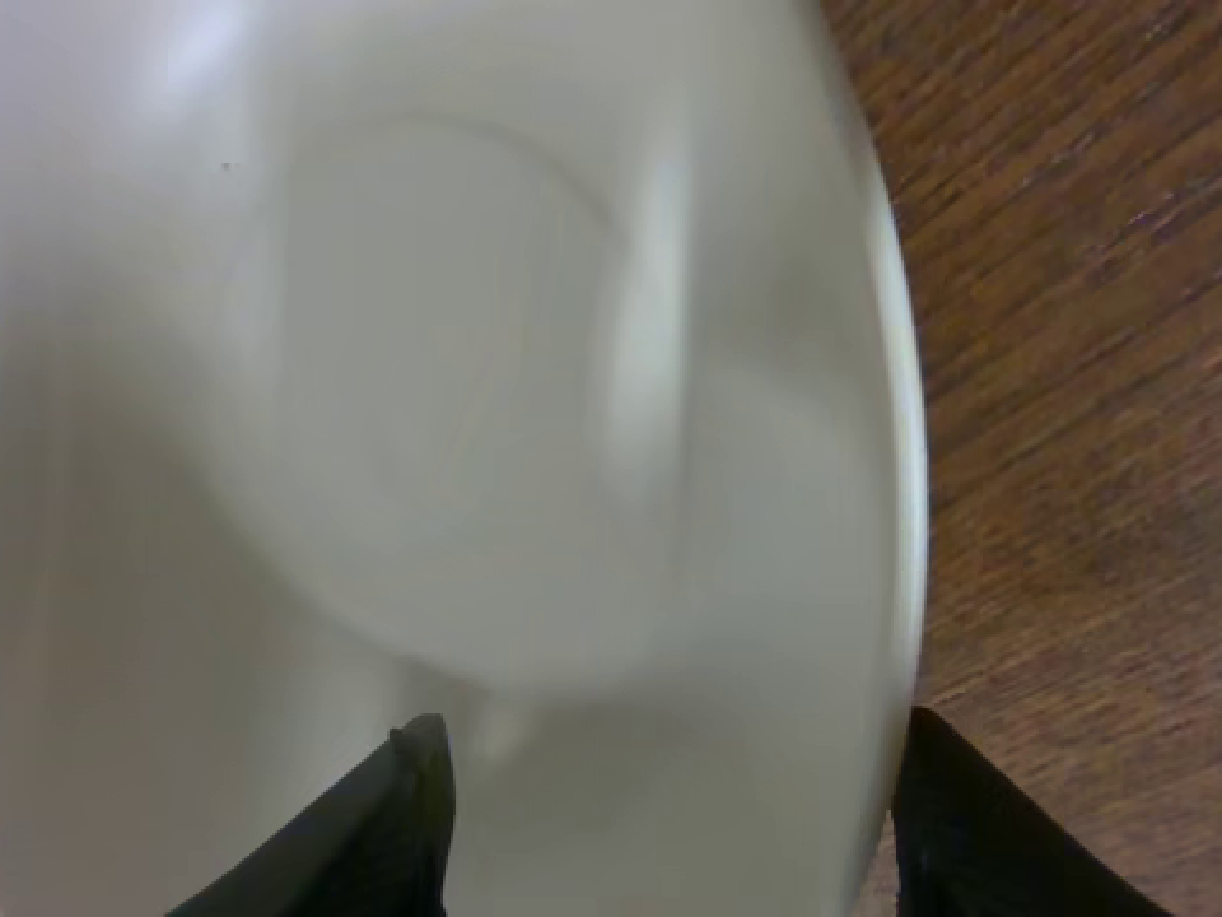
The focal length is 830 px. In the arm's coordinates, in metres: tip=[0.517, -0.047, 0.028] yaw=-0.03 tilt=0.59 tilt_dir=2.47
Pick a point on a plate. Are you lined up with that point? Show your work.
Plate: at (383, 368)
Going straight down, the gripper lands at: (761, 665)
Offset right in the picture ≈ -0.074 m
Offset up in the picture ≈ 0.046 m
Picture right, in the arm's axes = (cos(yaw), sin(yaw)) = (cos(-0.03), sin(-0.03)) = (1.000, -0.030)
Picture up, in the arm's axes = (-sin(yaw), cos(yaw)) = (0.030, 1.000)
Move = offset right · picture right + offset up · picture up = -0.074 · (1.000, -0.030) + 0.046 · (0.030, 1.000) = (-0.073, 0.048) m
Target = tip + move = (0.517, -0.047) + (-0.073, 0.048) = (0.444, 0.001) m
Distance to move = √((-0.073)² + 0.048²) = 0.087 m
Lined up (within 0.02 m)? 0.087 ≥ 0.02, so no
